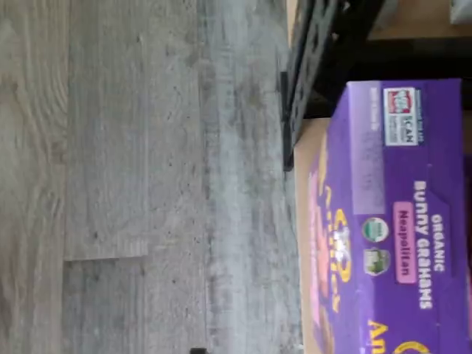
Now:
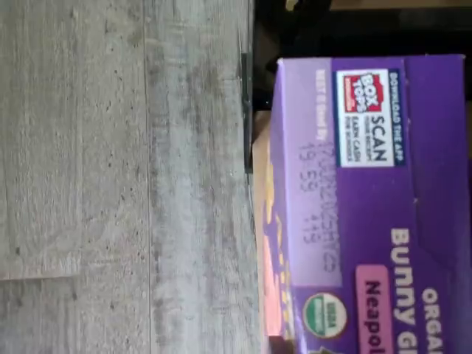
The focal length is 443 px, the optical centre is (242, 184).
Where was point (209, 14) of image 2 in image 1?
[252, 38]
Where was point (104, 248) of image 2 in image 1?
[166, 233]
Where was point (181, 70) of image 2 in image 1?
[229, 86]
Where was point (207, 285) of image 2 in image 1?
[252, 265]
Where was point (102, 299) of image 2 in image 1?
[165, 275]
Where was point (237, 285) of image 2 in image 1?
[276, 264]
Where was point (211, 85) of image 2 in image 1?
[254, 98]
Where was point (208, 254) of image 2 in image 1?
[252, 238]
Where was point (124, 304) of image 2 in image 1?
[183, 279]
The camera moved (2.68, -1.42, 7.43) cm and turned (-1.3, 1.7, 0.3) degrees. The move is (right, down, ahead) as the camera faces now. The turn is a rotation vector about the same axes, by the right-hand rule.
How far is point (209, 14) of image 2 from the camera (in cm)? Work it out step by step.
In image 1: (252, 38)
Lens distortion: small
Without the rotation = (252, 38) rotated by (1.3, -1.7, -0.3) degrees = (238, 27)
Parallax in x = 238 - 209 = 29 px
Pixels from centre = 238 - 242 = -4 px
Depth = (focal length * move right - pixels from centre * move ahead) / parallax = (443 * 2.68 - (-4) * 7.43) / 29 = (1187.24 - (-29.72)) / 29 = 1216.96 / 29 = 42.0 cm
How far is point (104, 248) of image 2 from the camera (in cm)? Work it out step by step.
In image 1: (166, 233)
Lens distortion: small
Without the rotation = (166, 233) rotated by (1.3, -1.7, -0.3) degrees = (153, 224)
Parallax in x = 153 - 104 = 49 px
Pixels from centre = 153 - 242 = -89 px
Depth = (focal length * move right - pixels from centre * move ahead) / parallax = (443 * 2.68 - (-89) * 7.43) / 49 = (1187.24 - (-661.27)) / 49 = 1848.51 / 49 = 37.7 cm
